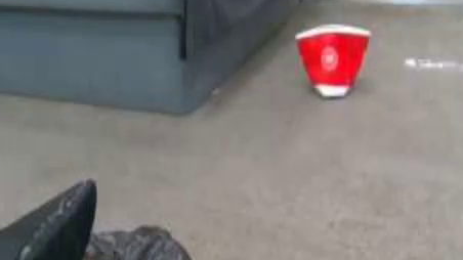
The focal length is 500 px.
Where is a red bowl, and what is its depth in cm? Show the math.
Position in the image: (333, 49)
Opposite edges: (303, 61), (363, 61)
Apparent size = 363 - 303 = 60 px
Actual size ≈ 12.2 cm
Distance = focal length · actual size / apparent size = 500 · 12.2 / 60 = 101.7 cm
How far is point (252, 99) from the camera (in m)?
1.091
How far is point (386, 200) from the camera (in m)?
0.776
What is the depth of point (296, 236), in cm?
73.3
